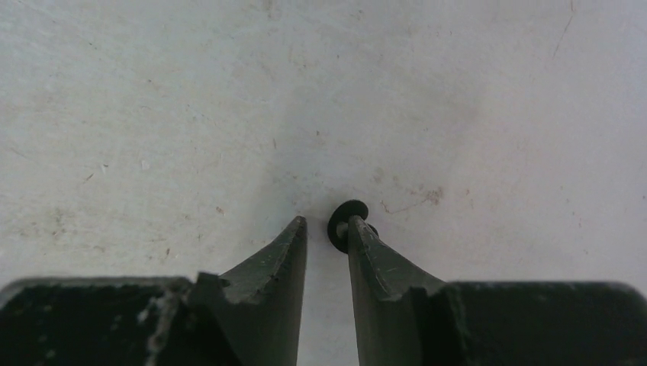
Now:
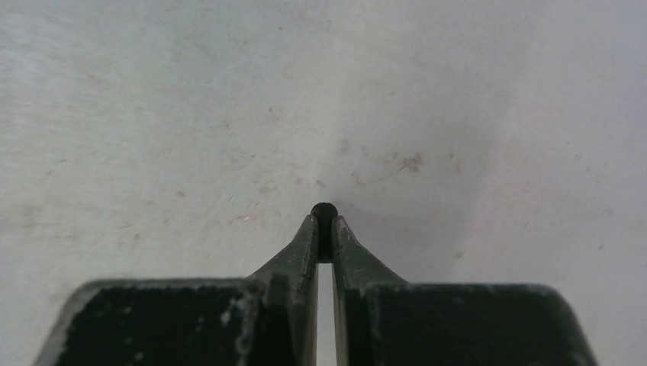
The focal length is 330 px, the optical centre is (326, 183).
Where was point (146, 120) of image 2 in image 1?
[198, 131]
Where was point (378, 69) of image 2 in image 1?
[417, 105]
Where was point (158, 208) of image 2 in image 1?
[194, 222]
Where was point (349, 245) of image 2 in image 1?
on the gripper
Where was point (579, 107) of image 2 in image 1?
[573, 156]
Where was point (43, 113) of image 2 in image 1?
[94, 114]
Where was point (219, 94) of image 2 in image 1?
[272, 113]
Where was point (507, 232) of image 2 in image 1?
[504, 265]
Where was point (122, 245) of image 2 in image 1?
[151, 259]
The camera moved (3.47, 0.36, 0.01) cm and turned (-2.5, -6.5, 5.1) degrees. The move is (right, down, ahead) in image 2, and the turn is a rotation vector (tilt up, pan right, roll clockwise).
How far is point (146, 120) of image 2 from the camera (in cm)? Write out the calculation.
Same point in image 1: (198, 131)
Lens distortion: small
Corrected for the turn = (198, 131) rotated by (2.5, 6.5, -5.1) degrees = (234, 128)
Shift in x = 234 - 146 = 88 px
Pixels from centre = 234 - 326 = -92 px
Depth = (focal length * move right - pixels from centre * move ahead) / shift = (330 * 3.47 - (-92) * 0.01) / 88 = (1145.1 - (-0.92)) / 88 = 1146.02 / 88 = 13.0 cm
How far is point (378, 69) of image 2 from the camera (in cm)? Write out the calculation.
Same point in image 1: (417, 105)
Lens distortion: small
Corrected for the turn = (417, 105) rotated by (2.5, 6.5, -5.1) degrees = (452, 76)
Shift in x = 452 - 378 = 74 px
Pixels from centre = 452 - 326 = 126 px
Depth = (focal length * move right - pixels from centre * move ahead) / shift = (330 * 3.47 - 126 * 0.01) / 74 = (1145.1 - 1.26) / 74 = 1143.84 / 74 = 15.5 cm
